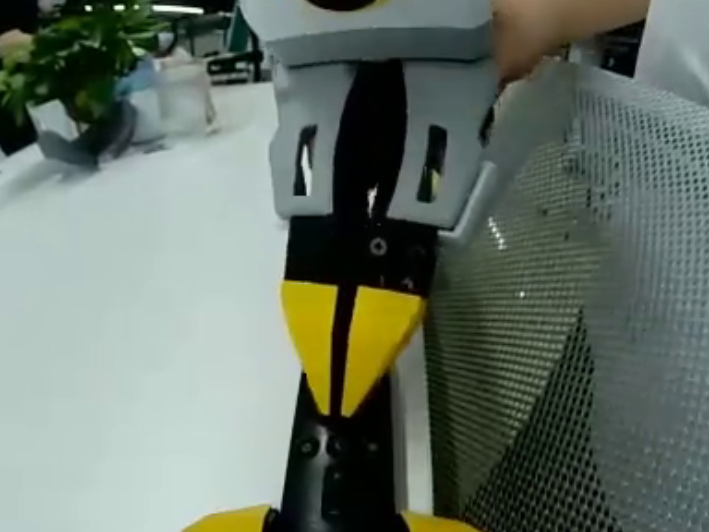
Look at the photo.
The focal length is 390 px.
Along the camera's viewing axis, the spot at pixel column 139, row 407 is 15.0 cm out.
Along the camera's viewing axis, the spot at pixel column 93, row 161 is 47.4 cm out.
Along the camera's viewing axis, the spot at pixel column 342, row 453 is 11.4 cm out.
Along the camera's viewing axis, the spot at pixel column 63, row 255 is 26.9 cm out.
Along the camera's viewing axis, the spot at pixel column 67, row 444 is 12.7 cm out.
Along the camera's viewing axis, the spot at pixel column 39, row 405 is 14.2 cm out.
